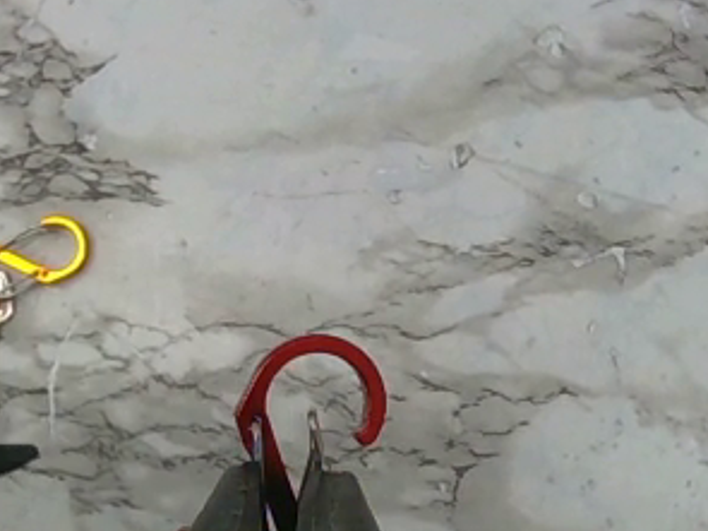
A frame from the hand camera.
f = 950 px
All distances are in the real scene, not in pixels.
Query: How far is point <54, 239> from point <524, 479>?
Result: About 18 cm
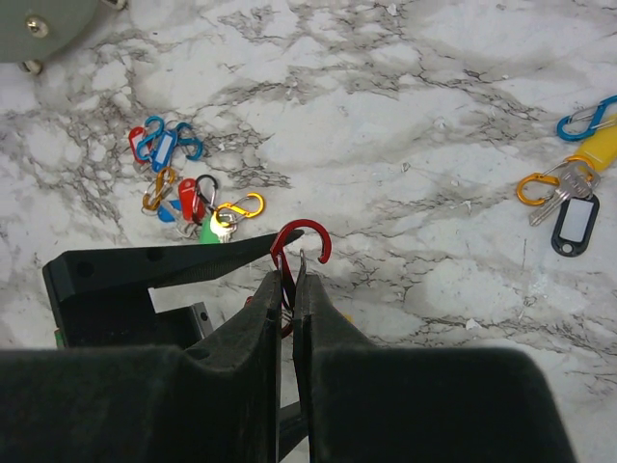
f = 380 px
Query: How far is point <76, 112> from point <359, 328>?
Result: About 44 cm
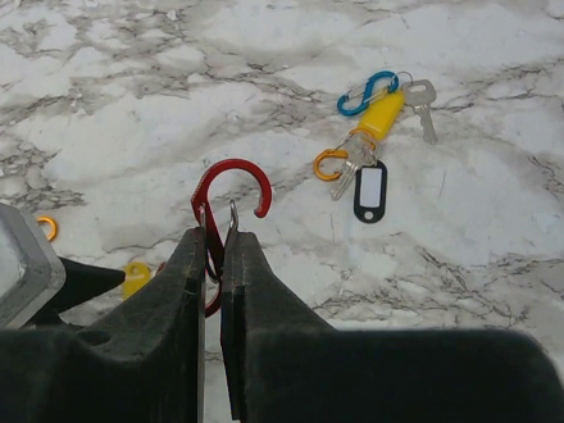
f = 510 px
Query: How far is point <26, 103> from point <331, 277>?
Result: About 31 cm
